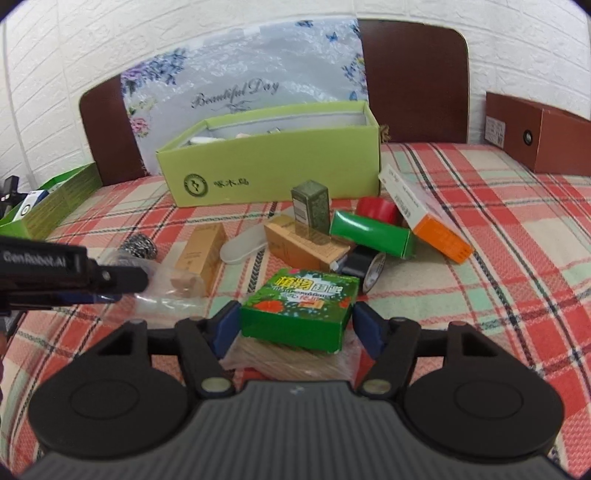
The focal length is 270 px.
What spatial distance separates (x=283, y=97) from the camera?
44.2 centimetres

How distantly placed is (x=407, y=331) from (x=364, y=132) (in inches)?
9.10

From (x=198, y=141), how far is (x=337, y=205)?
0.234 m

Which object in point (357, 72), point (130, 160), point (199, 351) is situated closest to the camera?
point (199, 351)

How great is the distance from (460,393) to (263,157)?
29.2cm

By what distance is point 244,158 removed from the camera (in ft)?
0.995

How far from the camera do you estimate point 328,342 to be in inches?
4.48

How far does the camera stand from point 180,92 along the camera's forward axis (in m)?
0.438

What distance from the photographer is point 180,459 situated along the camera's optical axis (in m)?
0.032

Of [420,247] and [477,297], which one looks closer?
[477,297]

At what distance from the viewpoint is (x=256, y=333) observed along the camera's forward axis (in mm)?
125

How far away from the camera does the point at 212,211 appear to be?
340 millimetres

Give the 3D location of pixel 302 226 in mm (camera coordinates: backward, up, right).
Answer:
(-232, 10, 5)

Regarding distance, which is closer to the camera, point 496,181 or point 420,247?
point 420,247

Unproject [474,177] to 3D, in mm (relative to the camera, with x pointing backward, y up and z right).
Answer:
(-326, 88, 256)

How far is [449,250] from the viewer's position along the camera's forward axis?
199 millimetres

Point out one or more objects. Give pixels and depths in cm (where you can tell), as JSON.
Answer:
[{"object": "orange-ended box", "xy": [424, 217], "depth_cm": 18.7}, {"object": "dark brown headboard", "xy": [413, 78], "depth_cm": 39.9}, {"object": "white brick-pattern wall", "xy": [246, 11], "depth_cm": 36.5}, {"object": "brown cardboard box", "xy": [535, 136]}, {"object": "big light green box", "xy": [281, 174], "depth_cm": 31.0}]

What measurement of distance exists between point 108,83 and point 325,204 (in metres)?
0.572
